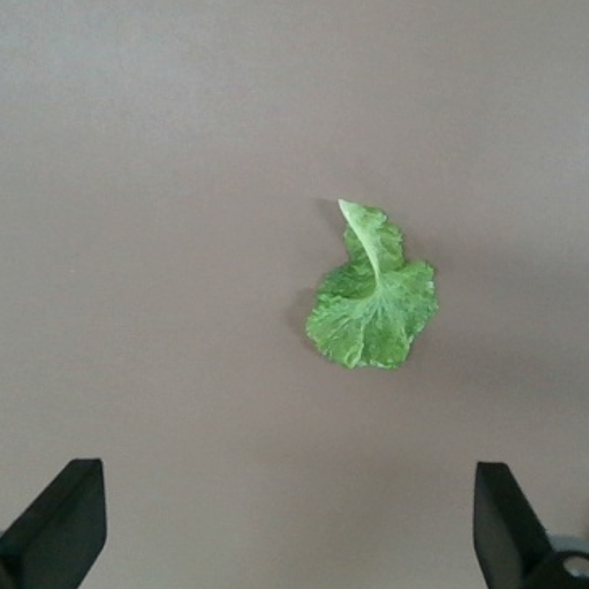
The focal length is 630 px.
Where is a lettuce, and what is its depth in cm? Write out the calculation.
Pixel: (376, 301)
Endpoints: (358, 367), (396, 225)
Span in the image = √((396 - 358)² + (367 - 225)²) = 147 px
Physical span ≈ 14.2 cm
Depth = focal length · physical span / span in the image = 630 · 14.2 / 147 = 60.9 cm
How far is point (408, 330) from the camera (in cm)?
61.1
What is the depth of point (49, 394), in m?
0.62
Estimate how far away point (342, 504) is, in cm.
65.0
